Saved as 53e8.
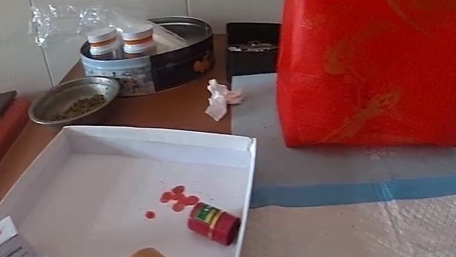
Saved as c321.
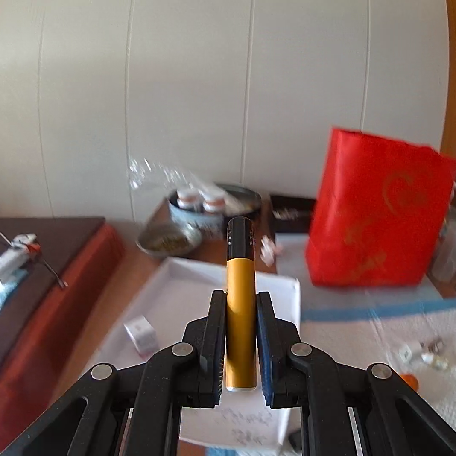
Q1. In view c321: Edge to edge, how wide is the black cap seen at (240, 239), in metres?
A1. 0.013 m

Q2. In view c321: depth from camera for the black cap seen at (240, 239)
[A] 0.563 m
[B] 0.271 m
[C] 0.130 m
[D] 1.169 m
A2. [C] 0.130 m

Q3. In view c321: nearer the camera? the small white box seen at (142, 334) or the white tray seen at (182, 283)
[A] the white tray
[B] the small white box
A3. [B] the small white box

